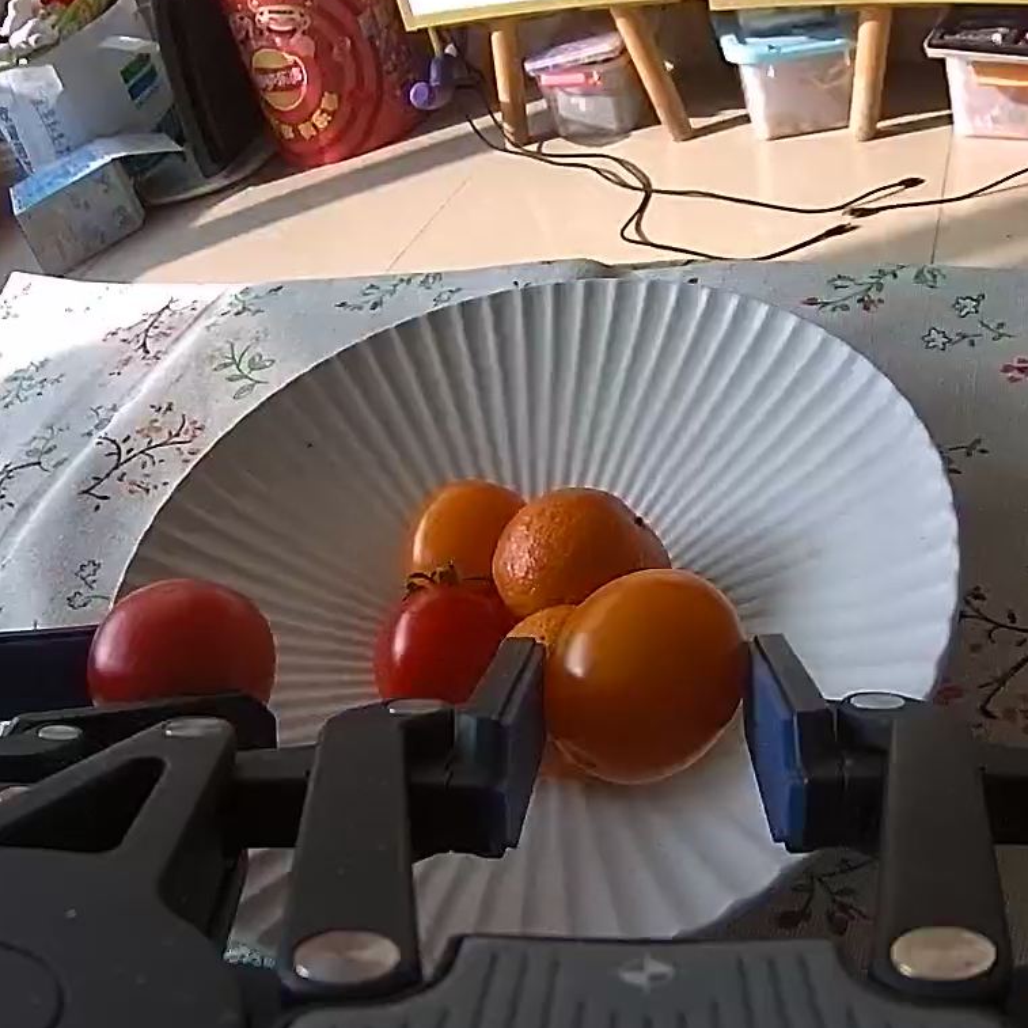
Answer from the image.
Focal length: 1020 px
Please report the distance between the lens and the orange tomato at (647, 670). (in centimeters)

13.6 centimeters.

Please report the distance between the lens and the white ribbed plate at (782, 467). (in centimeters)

24.8 centimeters.

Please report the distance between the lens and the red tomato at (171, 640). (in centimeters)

17.6 centimeters.

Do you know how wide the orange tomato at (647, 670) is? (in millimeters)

32 millimeters.

